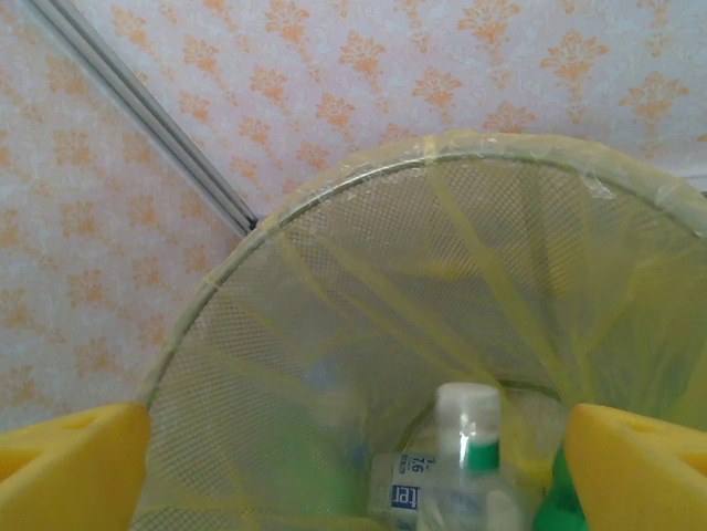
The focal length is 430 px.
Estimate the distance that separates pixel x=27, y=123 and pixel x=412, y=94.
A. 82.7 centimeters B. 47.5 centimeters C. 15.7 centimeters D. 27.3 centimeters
B.
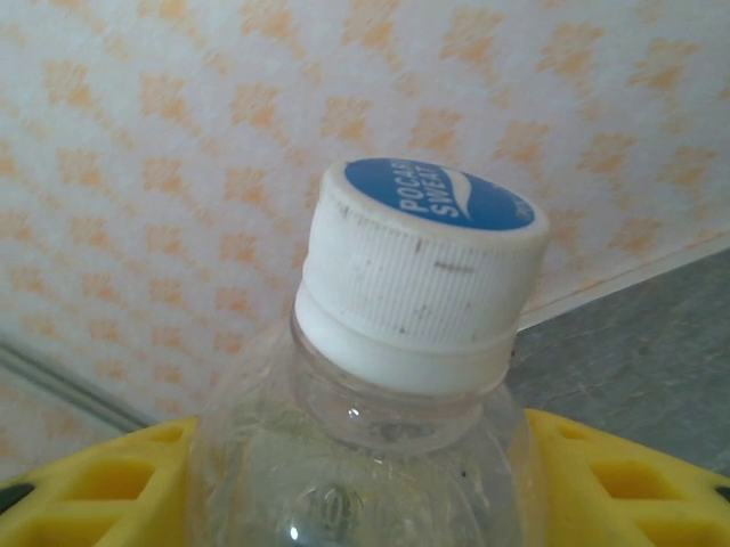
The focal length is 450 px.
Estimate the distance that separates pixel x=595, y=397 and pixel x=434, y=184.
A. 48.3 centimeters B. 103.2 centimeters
A.
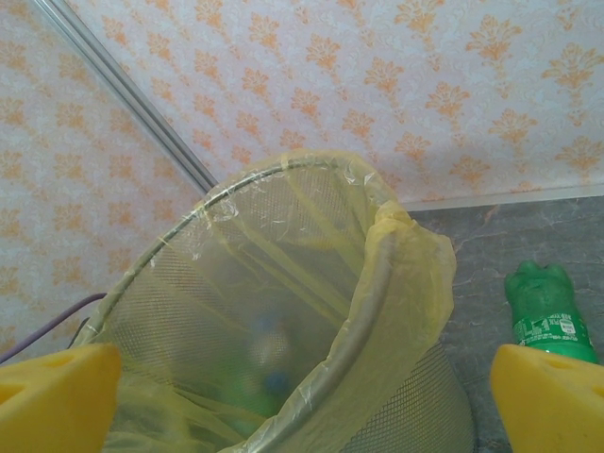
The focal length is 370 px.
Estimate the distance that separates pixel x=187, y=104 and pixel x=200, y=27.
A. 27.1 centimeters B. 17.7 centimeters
B.
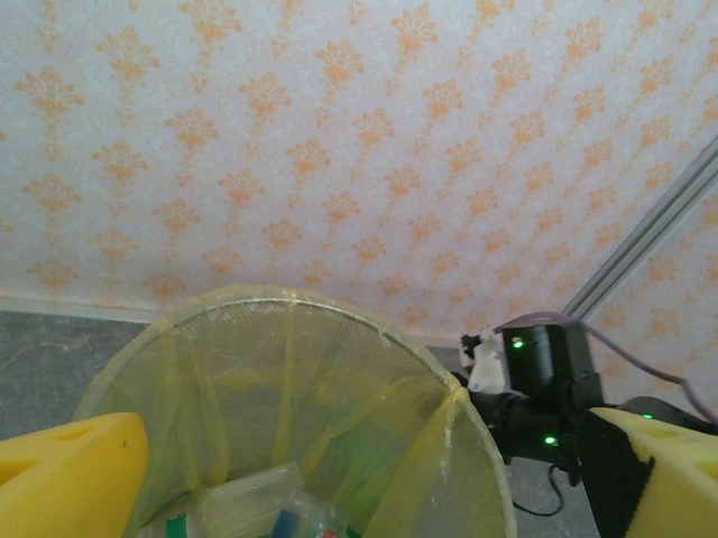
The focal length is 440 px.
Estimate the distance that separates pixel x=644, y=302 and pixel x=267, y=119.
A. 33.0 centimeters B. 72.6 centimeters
B.
